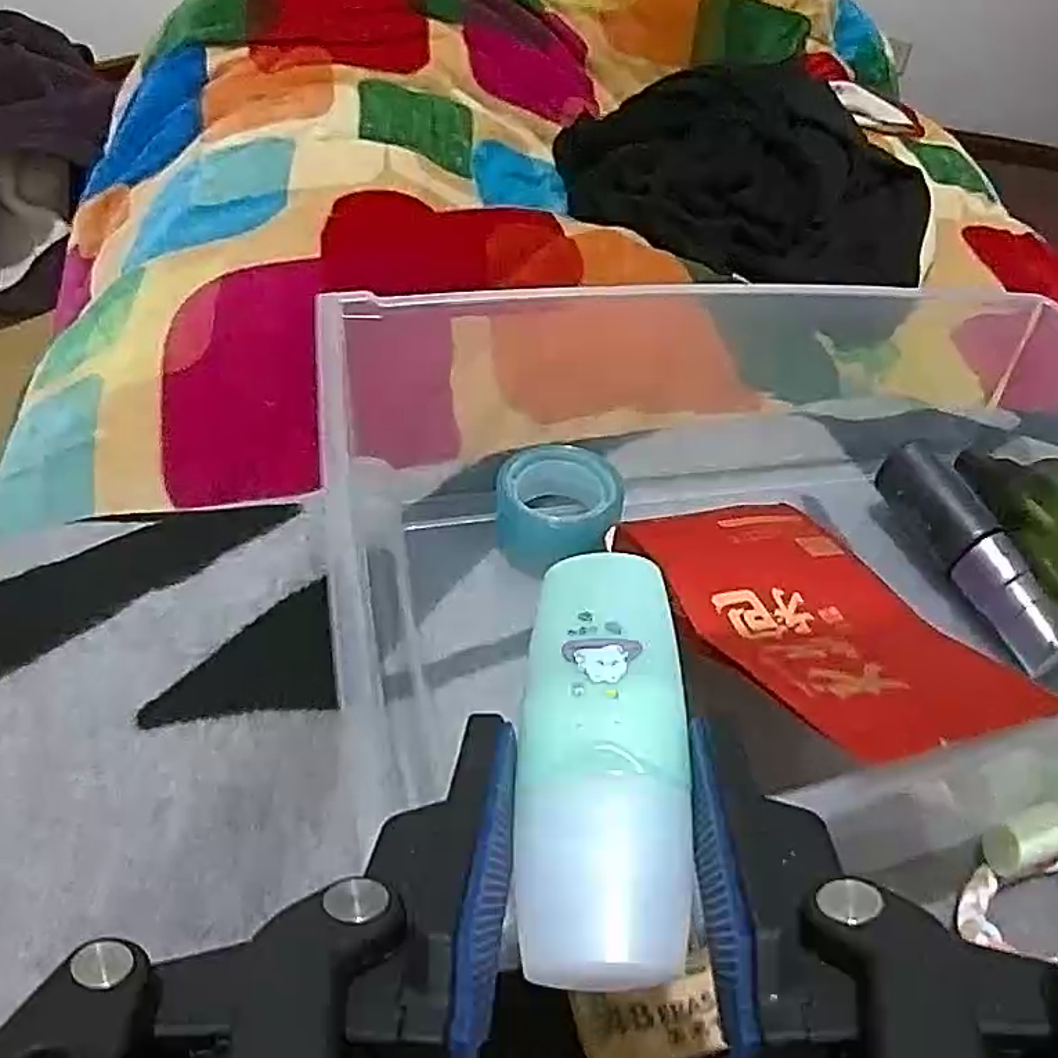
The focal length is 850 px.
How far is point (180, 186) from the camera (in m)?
0.536
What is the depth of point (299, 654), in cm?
21.5
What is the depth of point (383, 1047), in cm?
6.3
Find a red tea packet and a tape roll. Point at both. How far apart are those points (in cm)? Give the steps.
Red tea packet: pixel (762, 585), depth ≈ 20.5 cm
Tape roll: pixel (555, 498), depth ≈ 26.1 cm
Gap in the image plane ≈ 5.9 cm
Depth gap = 26.1 - 20.5 = 5.6 cm
Distance = √(gap in the image plane² + depth gap²) = √(5.9² + 5.6²) = 8.1 cm
